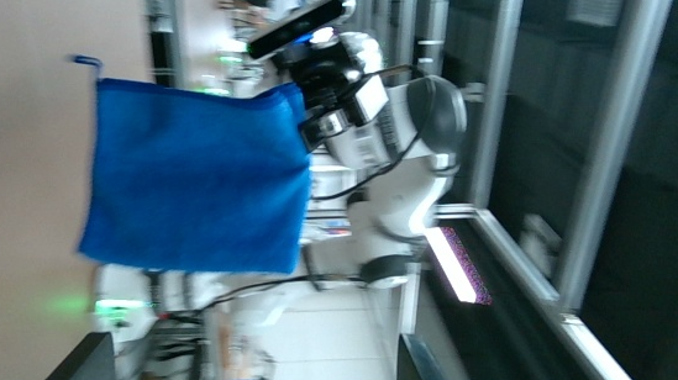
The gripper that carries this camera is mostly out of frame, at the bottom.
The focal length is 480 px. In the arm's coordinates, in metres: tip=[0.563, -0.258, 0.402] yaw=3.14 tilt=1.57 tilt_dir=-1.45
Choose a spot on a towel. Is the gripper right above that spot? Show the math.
Towel: pixel (194, 177)
Where the gripper would land: left of the image
Gap right in the image ≈ -0.075 m (measured in the arm's xy plane; from this camera angle, the point appears right of the landing spot)
Gap up in the image ≈ 0.203 m
Image right, in the arm's axes = (cos(yaw), sin(yaw)) = (cos(3.14), sin(3.14)) = (-1.000, 0.002)
Image up, in the arm's axes = (-sin(yaw), cos(yaw)) = (-0.002, -1.000)
Move = gap right × image right + gap up × image up = -0.075 × (-1.000, 0.002) + 0.203 × (-0.002, -1.000) = (0.075, -0.203) m
Goal = tip + move = (0.563, -0.258) + (0.075, -0.203) = (0.638, -0.461) m
Length of the move = √(0.075² + (-0.203)²) = 0.216 m
Lined up (within 0.02 m)? 0.216 ≥ 0.02, so no
